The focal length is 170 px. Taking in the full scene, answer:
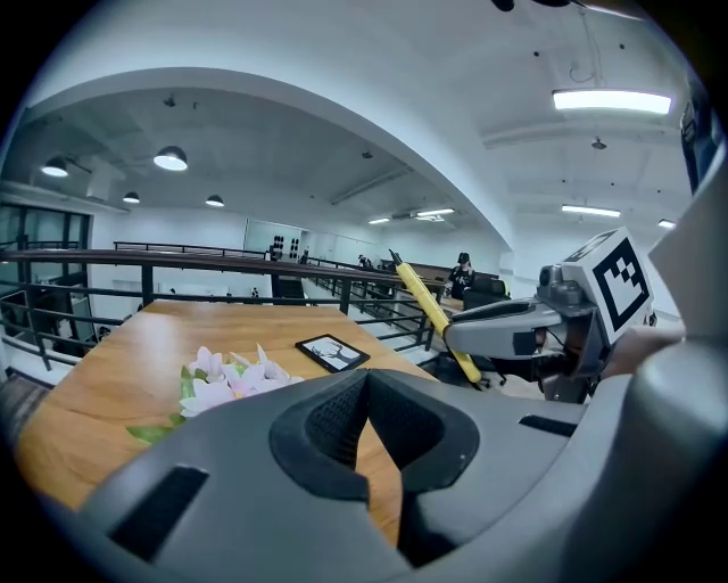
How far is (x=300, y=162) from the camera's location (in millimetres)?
3353

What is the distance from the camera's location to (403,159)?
1.42 meters

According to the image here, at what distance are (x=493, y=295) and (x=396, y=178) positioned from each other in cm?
355.4

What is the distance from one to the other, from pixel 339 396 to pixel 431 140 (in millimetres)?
2179

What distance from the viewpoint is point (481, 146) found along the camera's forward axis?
201.5cm

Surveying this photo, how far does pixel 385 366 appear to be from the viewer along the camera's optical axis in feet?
1.71

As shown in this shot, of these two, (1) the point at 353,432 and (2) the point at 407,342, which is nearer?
(1) the point at 353,432

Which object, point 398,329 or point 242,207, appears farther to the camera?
point 242,207

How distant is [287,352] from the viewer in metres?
0.49

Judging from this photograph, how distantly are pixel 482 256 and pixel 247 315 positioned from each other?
212.29 inches

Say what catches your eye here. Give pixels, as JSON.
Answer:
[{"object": "knife", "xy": [430, 313]}]

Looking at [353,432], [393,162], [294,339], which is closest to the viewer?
[353,432]

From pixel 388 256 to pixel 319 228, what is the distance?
8.551ft

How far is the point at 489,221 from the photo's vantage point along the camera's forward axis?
7.690ft

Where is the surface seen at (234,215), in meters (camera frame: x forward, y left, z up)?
(4.513, 4.162, 2.379)

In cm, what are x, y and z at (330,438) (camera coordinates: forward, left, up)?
(6.6, 1.6, -7.2)

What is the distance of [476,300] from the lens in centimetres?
162.7

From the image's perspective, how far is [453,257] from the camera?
488.0 cm
